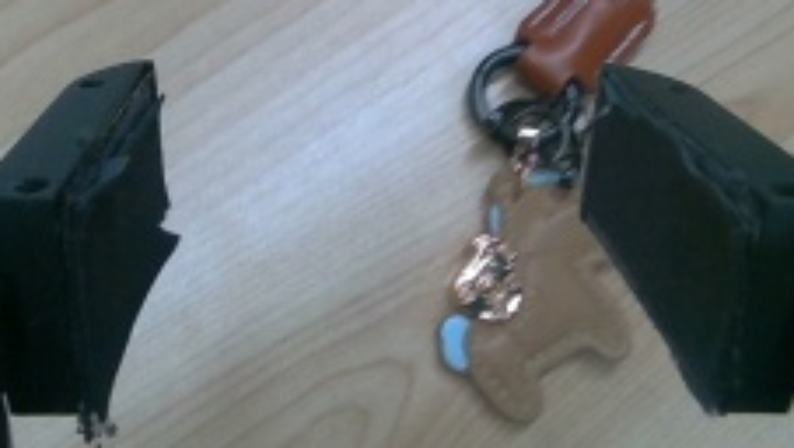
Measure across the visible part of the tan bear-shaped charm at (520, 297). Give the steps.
Physical size ≈ 4.0 cm
Edges: (460, 275), (627, 336)
Size in the image = √((627 − 460)² + (336 − 275)²) = 178 px
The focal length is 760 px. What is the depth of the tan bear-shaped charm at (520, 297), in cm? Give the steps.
Depth = focal length × physical size / size in the image = 760 × 4.0 / 178 = 17.1 cm
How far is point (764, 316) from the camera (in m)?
0.08
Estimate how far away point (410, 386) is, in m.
0.17
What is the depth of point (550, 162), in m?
0.18
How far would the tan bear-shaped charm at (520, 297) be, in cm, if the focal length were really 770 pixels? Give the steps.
Depth = focal length × physical size / size in the image = 770 × 4.0 / 178 = 17.3 cm
